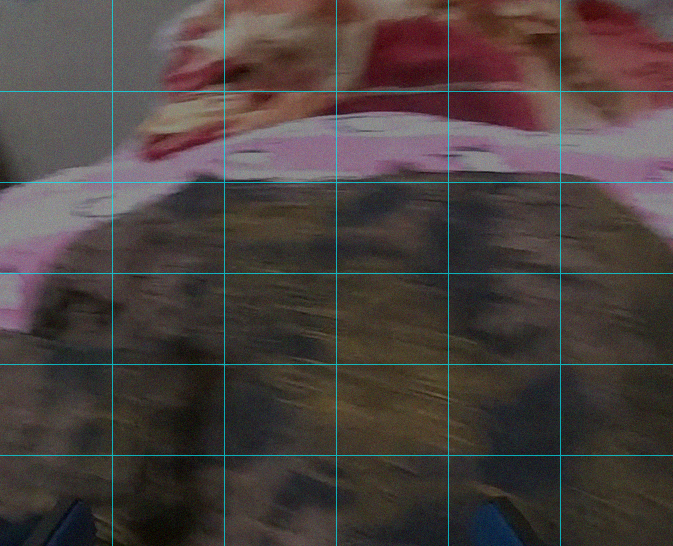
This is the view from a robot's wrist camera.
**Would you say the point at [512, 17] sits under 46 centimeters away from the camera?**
no

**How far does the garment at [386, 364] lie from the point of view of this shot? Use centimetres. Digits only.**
20.6

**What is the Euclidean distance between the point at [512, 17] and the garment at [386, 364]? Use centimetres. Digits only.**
65.9

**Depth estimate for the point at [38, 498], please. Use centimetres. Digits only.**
17.5

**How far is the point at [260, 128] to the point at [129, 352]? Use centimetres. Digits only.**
27.0

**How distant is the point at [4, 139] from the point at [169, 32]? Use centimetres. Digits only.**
98.6

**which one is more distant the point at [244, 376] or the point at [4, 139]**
point at [4, 139]

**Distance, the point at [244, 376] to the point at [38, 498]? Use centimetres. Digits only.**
12.4

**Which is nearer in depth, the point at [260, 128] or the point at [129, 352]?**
point at [129, 352]

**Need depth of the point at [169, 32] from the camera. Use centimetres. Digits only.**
87.7

